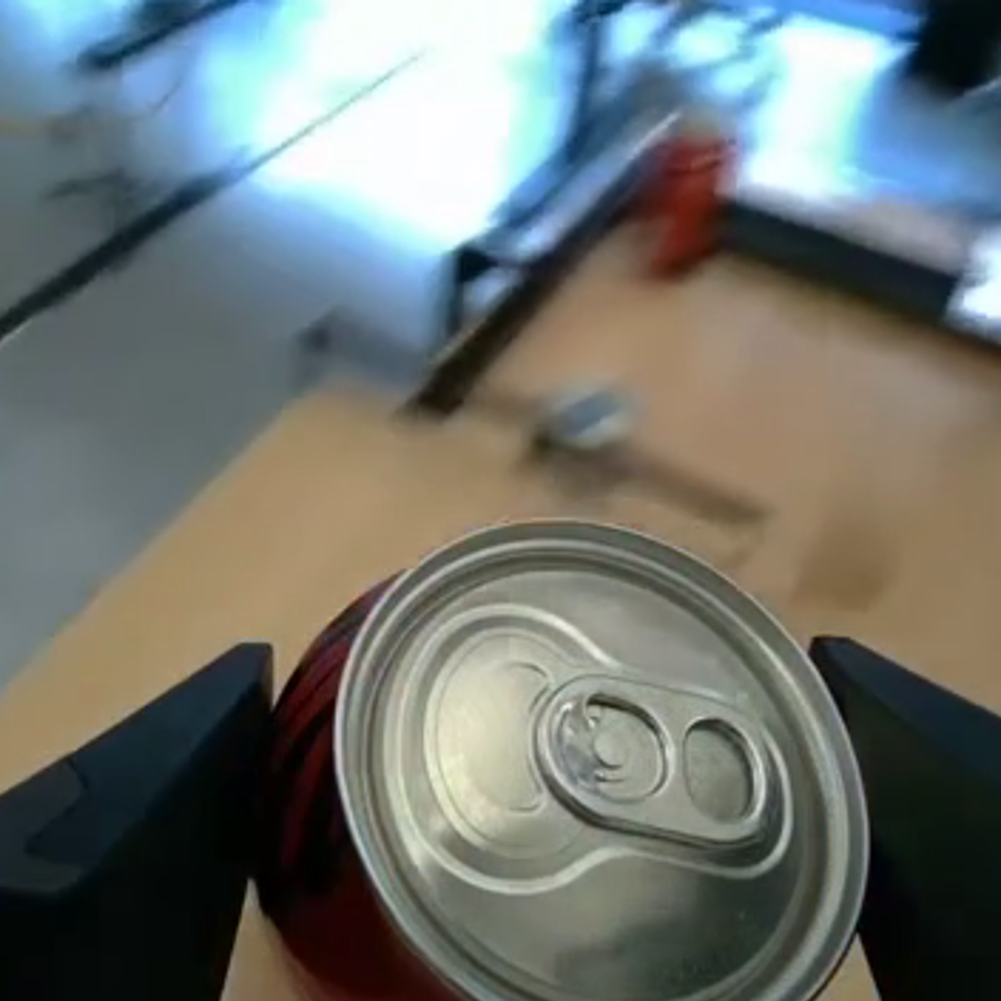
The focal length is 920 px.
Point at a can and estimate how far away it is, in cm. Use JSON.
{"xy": [567, 828], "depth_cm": 8.5}
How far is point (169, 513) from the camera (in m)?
1.661
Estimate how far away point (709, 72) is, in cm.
285.5
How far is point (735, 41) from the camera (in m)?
2.956
